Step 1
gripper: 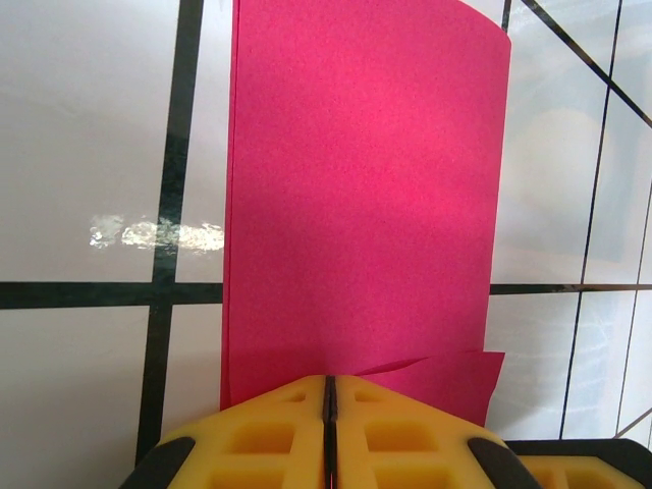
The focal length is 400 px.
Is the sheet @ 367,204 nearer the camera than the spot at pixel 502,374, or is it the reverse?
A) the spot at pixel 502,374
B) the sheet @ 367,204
B
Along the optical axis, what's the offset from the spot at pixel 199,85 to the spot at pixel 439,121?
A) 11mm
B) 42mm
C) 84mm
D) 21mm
B
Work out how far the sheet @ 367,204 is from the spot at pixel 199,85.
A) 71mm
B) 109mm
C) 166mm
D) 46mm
D
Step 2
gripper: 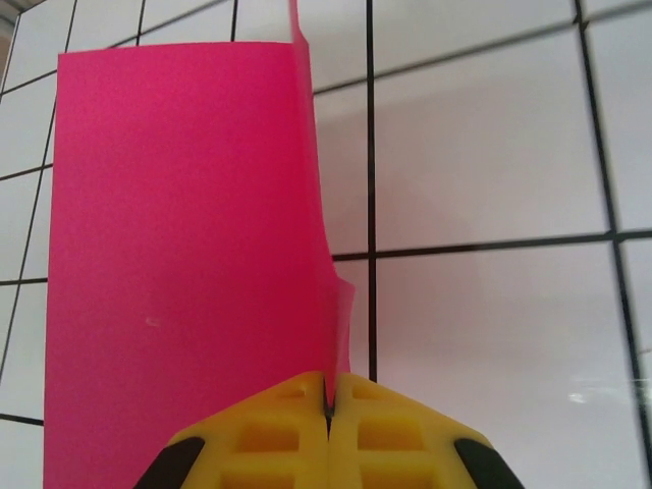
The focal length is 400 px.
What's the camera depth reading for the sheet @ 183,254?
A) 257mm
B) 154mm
B
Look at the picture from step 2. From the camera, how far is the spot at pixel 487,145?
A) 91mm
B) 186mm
B
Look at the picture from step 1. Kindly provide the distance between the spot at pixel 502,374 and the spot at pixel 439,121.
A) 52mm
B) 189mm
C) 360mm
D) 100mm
D
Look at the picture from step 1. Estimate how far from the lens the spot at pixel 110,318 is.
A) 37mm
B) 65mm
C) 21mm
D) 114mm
B
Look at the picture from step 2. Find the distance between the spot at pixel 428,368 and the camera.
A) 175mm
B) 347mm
A
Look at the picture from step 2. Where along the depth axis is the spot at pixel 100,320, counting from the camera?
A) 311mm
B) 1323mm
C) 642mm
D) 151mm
D
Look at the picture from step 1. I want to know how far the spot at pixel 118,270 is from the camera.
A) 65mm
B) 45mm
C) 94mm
A
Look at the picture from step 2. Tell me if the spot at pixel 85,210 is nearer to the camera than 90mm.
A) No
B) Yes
A
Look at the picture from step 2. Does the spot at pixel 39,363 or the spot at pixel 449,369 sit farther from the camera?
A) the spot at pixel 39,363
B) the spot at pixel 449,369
A
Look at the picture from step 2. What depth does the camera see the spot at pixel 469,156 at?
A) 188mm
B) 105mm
A
